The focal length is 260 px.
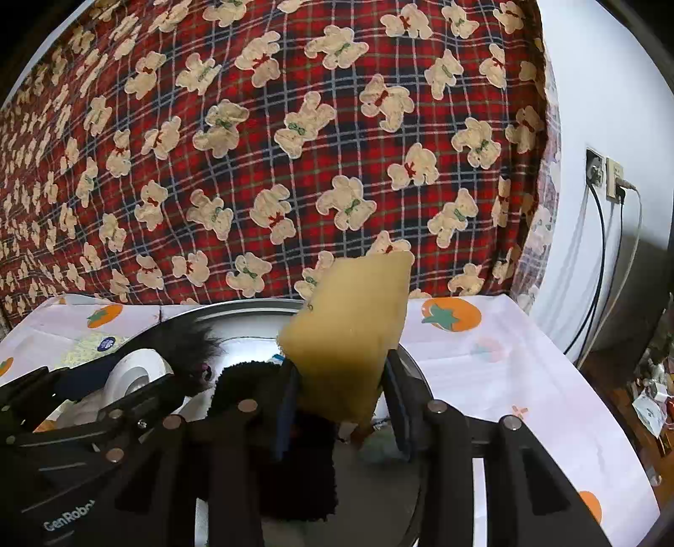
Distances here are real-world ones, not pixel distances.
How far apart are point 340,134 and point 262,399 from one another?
290 mm

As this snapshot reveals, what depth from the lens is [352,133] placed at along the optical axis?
0.877ft

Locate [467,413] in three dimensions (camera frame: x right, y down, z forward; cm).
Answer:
(11.5, 11.1, 19.4)

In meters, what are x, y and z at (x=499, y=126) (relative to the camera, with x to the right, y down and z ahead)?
(0.222, -0.229, 0.255)

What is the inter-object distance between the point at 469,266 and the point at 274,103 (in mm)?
352

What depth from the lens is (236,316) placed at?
256 millimetres

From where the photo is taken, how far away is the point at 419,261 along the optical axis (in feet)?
1.182

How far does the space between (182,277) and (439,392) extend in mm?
393

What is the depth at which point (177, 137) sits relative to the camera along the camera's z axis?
24.2cm

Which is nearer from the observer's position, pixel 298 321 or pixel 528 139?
pixel 298 321

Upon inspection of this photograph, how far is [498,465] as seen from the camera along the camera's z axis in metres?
0.051

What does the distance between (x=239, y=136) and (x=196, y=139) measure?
5.7 cm

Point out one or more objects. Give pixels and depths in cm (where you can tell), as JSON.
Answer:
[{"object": "black cloth", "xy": [303, 463]}, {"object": "yellow sponge", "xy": [354, 319], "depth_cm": 10.1}]

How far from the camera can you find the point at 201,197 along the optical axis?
294mm

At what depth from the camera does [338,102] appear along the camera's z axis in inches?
9.58

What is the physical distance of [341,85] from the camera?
232 mm

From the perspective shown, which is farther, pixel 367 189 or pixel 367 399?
pixel 367 189
